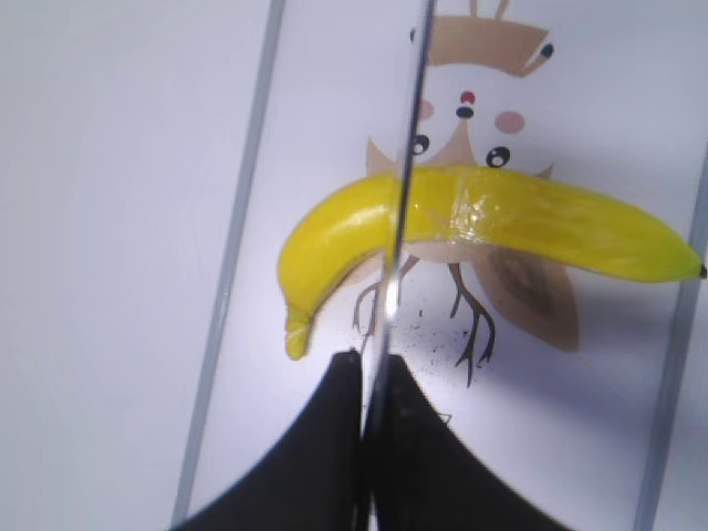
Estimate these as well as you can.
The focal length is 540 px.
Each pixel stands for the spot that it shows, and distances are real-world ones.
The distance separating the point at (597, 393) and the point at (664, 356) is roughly 3 cm.
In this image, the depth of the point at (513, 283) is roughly 25 cm.
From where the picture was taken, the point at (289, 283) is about 25 cm away.
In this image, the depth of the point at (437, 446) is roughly 8 cm.
